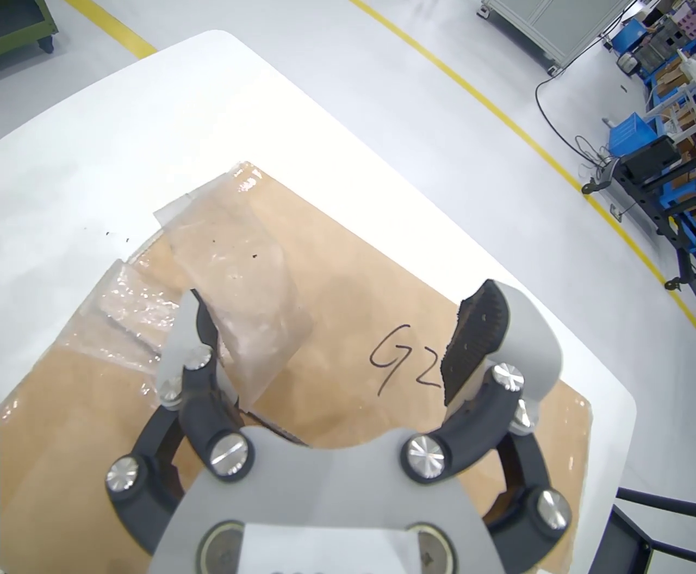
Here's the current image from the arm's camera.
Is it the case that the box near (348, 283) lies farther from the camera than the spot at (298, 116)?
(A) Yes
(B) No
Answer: B
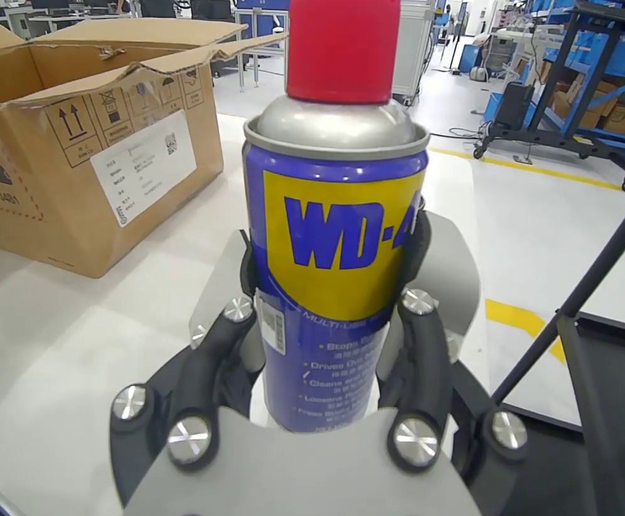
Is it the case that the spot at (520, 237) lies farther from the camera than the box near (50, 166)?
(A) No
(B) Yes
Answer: B
